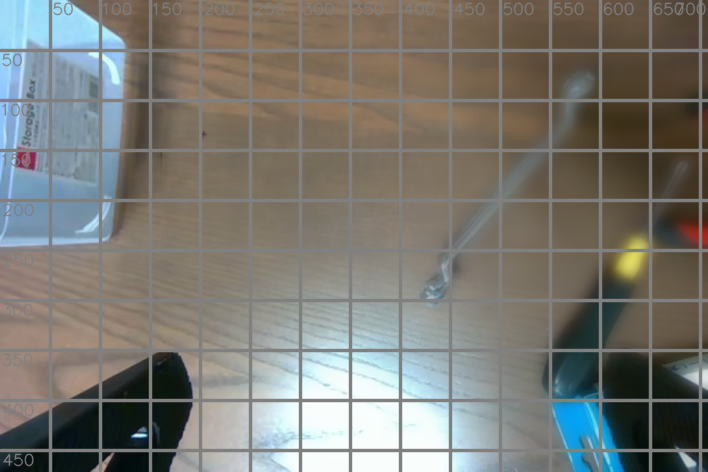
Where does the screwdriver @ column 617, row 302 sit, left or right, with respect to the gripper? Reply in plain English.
From the hand's current position, the screwdriver @ column 617, row 302 is to the right.

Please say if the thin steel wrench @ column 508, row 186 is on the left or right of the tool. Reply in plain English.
The thin steel wrench @ column 508, row 186 is positioned to the gripper's right.

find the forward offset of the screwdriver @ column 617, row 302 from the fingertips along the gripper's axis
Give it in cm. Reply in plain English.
The remaining forward travel before the fingers are even with the screwdriver @ column 617, row 302 is 12.9 cm.

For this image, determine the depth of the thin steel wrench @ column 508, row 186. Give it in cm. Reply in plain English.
From the lens, the thin steel wrench @ column 508, row 186 is about 26.9 cm away.

